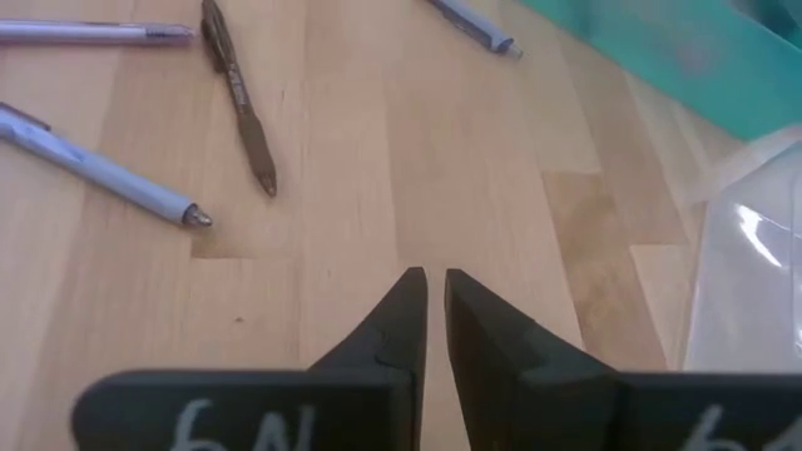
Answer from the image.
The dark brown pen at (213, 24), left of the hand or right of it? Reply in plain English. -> Compared with the jaws, the dark brown pen at (213, 24) is off to the left.
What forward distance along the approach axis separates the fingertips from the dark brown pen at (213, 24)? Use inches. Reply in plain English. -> Looking down the gripper's axis, the fingertips are behind the dark brown pen at (213, 24) by 6 in.
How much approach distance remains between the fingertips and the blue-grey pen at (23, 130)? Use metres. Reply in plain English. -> Ignoring sideways offset, the blue-grey pen at (23, 130) is ahead of the fingertips along the gripper's axis by 0.08 m.
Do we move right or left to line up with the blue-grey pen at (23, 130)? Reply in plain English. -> The lateral correction needed for the blue-grey pen at (23, 130) is to the left.
